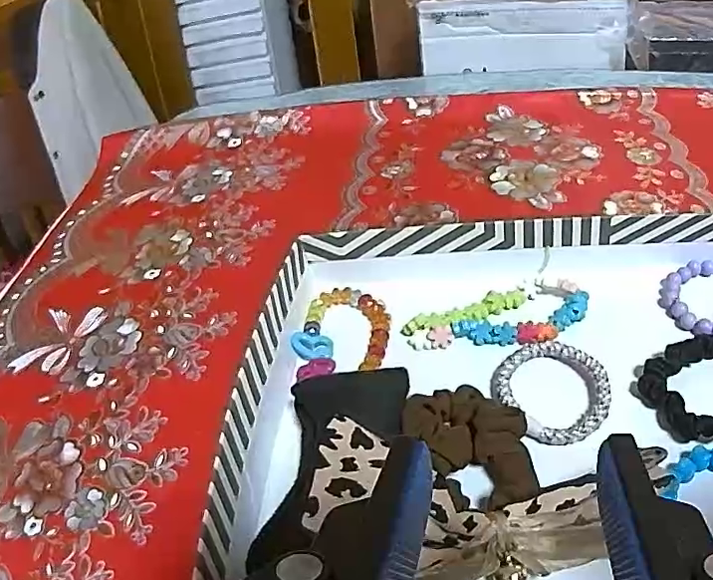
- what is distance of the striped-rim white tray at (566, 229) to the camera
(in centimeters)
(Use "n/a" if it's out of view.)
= 33.1
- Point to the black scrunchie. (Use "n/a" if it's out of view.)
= (705, 389)
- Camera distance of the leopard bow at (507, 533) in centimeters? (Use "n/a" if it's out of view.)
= 21.0
